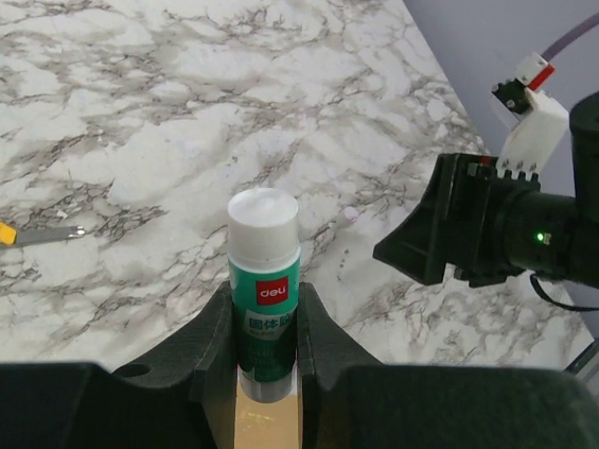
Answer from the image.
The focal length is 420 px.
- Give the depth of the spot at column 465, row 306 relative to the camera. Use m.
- That's 0.549 metres.
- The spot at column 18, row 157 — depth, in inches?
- It's 14.2 inches away.
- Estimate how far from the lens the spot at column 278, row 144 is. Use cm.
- Close to 50.4 centimetres.
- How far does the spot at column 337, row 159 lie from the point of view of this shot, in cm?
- Depth: 54.0 centimetres.
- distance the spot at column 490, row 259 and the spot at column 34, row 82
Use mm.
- My estimate is 438 millimetres.
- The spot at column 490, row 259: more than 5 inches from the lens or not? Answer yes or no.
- yes
